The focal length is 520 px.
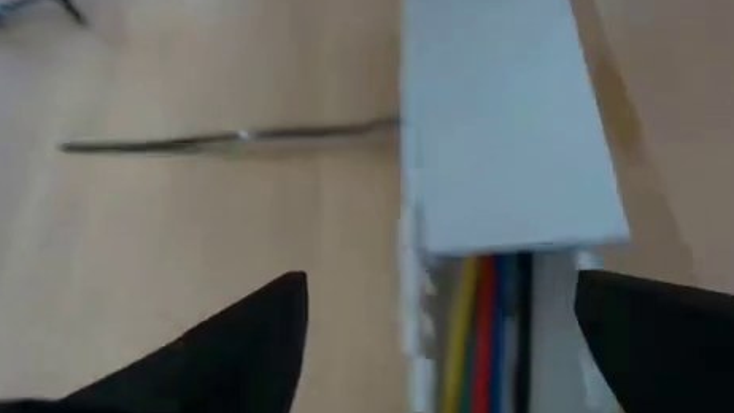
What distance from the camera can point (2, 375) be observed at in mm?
235

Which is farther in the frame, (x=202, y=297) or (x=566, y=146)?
(x=202, y=297)

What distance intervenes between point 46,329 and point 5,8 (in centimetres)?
27.6

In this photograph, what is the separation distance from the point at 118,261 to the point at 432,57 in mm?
172

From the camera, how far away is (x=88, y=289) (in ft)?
0.785

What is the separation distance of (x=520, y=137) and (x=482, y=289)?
56mm

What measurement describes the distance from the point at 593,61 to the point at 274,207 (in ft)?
0.468

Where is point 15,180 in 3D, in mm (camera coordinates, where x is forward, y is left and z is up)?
(296, 193, 15)

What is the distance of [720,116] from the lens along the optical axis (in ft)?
0.551

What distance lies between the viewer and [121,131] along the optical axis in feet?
0.924

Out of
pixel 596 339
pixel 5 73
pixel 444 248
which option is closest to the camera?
pixel 596 339

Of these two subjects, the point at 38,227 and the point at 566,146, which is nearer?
the point at 566,146

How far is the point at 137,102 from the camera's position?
287 millimetres

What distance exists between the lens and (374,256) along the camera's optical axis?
0.636 feet

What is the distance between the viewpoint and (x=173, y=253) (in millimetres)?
230

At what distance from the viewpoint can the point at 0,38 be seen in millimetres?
376

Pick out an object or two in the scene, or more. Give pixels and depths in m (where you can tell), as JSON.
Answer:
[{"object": "cables", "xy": [488, 351]}, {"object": "ziptie", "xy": [270, 134], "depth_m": 0.241}]

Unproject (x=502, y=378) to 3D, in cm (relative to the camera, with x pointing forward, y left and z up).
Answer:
(15.4, -4.2, -5.3)
